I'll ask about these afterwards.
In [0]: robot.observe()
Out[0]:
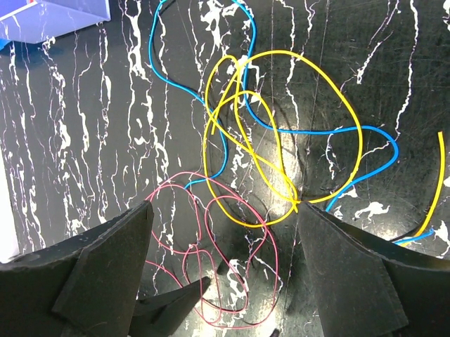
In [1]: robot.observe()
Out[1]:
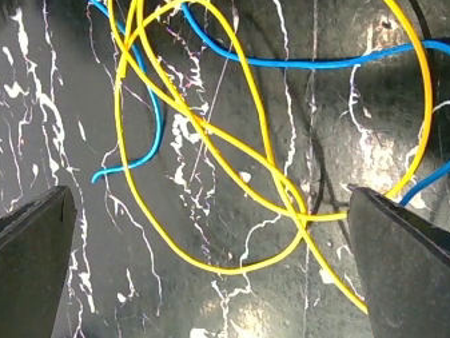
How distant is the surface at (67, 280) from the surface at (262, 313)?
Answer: approx 149 millimetres
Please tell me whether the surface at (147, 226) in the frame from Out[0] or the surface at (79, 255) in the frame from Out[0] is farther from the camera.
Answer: It would be the surface at (147, 226) in the frame from Out[0].
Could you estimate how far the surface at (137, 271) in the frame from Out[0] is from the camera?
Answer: Roughly 123 millimetres.
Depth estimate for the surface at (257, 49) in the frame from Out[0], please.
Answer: Roughly 219 millimetres.
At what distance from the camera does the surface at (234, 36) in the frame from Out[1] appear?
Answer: The surface at (234, 36) in the frame from Out[1] sits about 186 millimetres away.
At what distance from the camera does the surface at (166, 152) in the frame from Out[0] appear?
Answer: Around 296 millimetres.
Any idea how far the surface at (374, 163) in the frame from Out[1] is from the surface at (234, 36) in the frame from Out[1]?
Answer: approx 66 millimetres
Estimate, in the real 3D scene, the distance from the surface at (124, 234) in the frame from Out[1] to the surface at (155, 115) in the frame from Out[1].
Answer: That's roughly 74 millimetres.
